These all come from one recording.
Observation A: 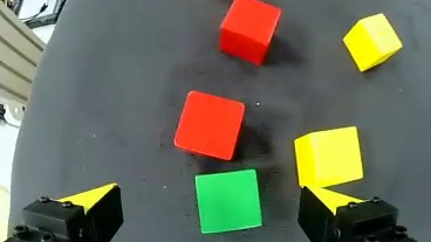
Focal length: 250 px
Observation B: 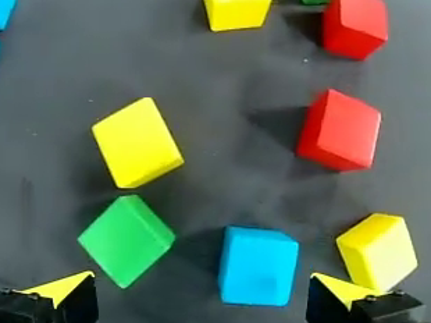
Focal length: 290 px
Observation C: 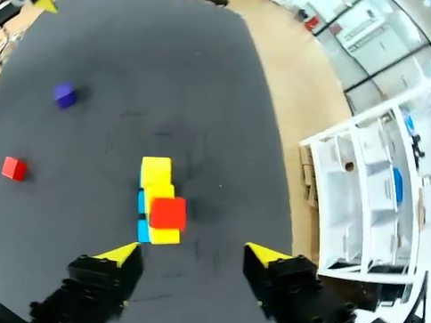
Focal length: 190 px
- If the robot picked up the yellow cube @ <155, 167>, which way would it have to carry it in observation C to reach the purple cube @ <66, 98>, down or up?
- up
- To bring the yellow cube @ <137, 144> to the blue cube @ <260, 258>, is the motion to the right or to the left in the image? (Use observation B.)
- right
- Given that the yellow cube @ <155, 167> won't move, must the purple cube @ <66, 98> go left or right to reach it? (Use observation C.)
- right
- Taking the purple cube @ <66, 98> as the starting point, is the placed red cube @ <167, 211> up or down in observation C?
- down
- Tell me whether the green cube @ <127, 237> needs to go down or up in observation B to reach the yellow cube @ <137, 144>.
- up
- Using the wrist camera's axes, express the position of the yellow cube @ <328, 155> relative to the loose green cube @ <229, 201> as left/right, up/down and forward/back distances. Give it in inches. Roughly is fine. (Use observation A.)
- right: 2 inches; up: 1 inch; forward: 0 inches
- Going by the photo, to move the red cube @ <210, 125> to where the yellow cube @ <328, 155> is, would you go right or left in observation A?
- right
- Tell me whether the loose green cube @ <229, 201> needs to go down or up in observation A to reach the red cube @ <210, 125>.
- up
